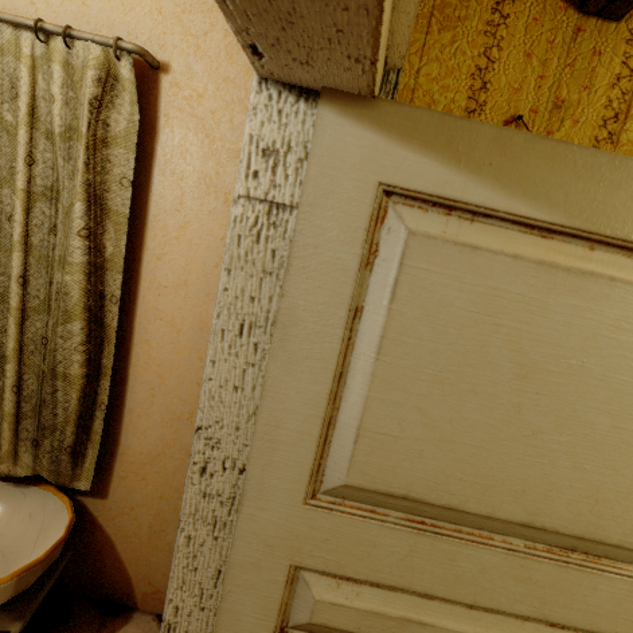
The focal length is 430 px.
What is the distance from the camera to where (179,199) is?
173 centimetres

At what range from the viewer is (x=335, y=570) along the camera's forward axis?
946mm

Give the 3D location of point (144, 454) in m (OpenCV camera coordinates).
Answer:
(-0.75, 0.61, 1.90)

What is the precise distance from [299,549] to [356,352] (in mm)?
469

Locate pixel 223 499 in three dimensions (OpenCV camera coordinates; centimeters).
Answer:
(-21, 42, 98)

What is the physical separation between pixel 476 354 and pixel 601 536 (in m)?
0.50

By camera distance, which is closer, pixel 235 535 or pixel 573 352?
pixel 573 352

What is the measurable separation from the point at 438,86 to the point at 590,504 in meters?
1.43

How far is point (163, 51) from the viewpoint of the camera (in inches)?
65.2

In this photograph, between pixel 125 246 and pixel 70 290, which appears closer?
pixel 70 290

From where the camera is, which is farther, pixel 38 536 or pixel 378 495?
pixel 38 536

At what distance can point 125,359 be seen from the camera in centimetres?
185

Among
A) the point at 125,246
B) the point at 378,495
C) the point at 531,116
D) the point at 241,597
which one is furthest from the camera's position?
the point at 125,246

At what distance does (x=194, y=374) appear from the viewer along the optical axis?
1.83 meters

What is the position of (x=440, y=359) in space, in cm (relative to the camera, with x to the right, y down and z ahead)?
(25, 9, 85)

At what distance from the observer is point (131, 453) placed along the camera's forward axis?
6.26 ft

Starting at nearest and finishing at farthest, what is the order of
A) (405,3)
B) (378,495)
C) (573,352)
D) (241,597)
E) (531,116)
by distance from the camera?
(405,3)
(573,352)
(378,495)
(241,597)
(531,116)

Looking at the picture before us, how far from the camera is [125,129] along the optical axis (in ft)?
5.25

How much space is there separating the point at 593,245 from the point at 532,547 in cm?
67

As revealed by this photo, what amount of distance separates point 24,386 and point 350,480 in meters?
1.53

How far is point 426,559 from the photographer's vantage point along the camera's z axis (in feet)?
3.02

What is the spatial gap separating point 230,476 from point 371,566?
14.9 inches

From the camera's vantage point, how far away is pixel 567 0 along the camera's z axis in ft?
4.91
